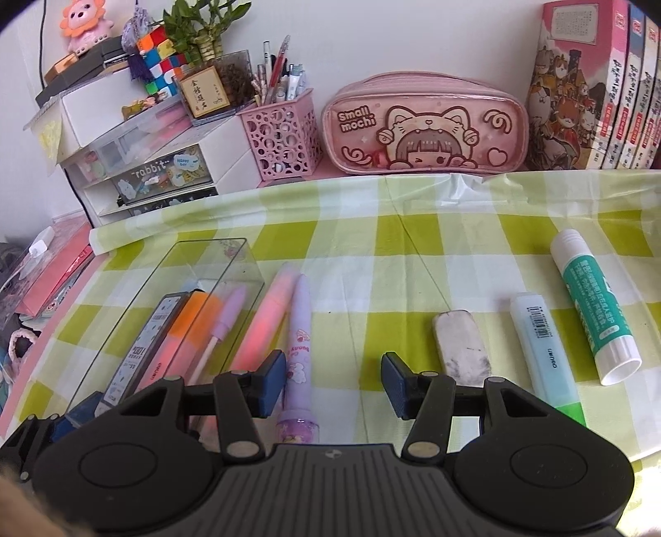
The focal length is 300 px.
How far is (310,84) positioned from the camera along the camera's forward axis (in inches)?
12.87

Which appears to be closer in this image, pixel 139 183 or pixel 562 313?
pixel 562 313

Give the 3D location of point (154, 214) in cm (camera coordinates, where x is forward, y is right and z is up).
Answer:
(28.7, -19.2, 7.8)

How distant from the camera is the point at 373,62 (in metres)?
0.297

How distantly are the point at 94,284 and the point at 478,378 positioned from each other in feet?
1.331

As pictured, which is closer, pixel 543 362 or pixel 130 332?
pixel 543 362

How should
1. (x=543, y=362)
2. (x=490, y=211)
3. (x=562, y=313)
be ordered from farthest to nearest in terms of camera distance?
(x=490, y=211)
(x=562, y=313)
(x=543, y=362)

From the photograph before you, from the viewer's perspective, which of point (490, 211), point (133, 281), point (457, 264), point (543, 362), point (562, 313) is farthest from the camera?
point (133, 281)

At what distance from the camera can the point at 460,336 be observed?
15.7 cm

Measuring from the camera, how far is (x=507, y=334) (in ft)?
0.531

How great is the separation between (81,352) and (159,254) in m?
0.140

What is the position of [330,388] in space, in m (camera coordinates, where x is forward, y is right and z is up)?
(0.163, -0.001, -0.056)

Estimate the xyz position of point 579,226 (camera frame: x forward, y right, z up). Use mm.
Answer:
(210, 225, 55)

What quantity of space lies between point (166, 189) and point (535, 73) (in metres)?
0.459

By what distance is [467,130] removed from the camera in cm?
26.1

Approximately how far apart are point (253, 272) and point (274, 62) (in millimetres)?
266

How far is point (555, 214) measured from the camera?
0.226 meters

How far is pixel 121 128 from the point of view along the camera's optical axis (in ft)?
0.742

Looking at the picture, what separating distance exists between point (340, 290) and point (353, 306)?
18 millimetres

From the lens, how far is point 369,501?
4.3 cm

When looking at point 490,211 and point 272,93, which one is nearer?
point 490,211

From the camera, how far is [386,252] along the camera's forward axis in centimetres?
23.4

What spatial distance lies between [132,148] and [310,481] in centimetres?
34.8
